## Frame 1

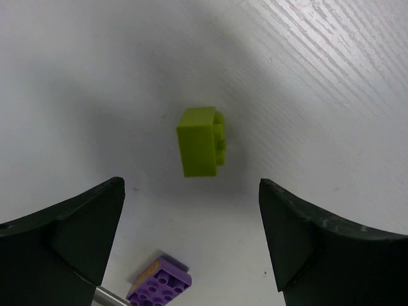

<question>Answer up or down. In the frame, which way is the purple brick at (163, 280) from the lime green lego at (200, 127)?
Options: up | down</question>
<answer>down</answer>
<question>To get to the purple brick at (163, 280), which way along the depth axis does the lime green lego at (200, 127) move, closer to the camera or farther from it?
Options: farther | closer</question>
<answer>farther</answer>
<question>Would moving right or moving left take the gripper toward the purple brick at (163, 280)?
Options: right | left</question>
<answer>left</answer>
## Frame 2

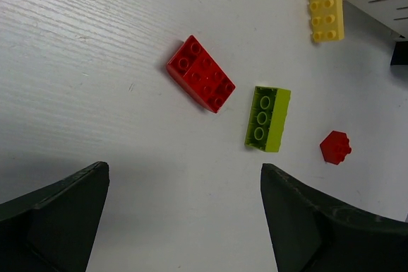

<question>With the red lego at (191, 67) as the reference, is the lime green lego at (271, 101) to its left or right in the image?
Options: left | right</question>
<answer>right</answer>
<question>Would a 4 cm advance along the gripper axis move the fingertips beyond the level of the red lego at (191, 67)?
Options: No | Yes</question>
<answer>No</answer>
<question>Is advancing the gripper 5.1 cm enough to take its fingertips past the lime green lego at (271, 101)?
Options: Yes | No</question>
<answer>No</answer>
